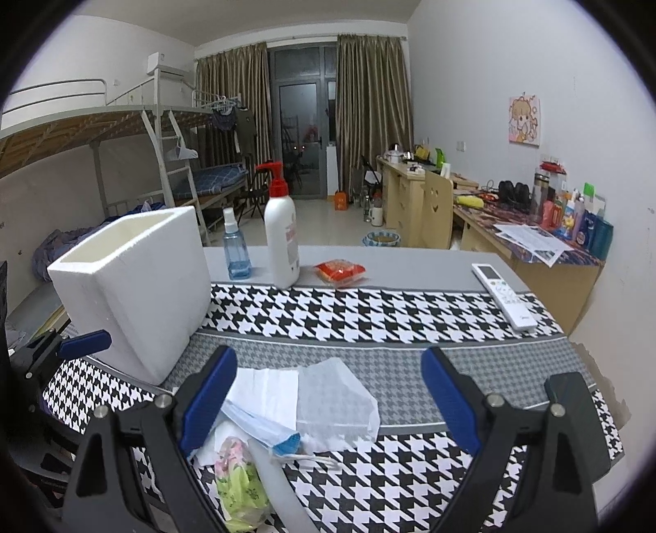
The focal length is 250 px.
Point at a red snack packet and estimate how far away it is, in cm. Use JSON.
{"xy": [340, 270], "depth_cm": 41.0}
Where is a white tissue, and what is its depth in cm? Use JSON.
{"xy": [267, 393], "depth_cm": 23.8}
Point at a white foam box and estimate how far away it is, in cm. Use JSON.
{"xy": [135, 295], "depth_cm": 19.8}
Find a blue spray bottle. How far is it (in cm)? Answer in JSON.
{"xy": [235, 245], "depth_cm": 41.4}
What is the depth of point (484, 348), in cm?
27.7
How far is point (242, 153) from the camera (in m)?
3.095
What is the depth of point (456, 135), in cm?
179.9
